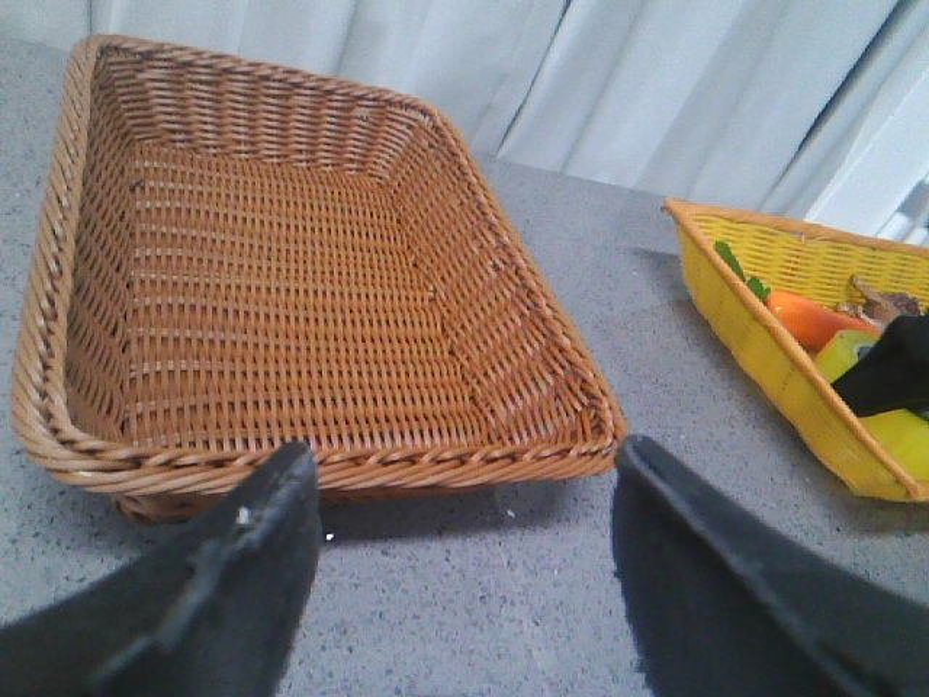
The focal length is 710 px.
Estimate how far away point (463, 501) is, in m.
0.343
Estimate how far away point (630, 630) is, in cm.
32.6
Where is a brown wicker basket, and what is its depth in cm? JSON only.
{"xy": [291, 291], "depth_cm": 39.5}
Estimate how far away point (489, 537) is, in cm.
33.4
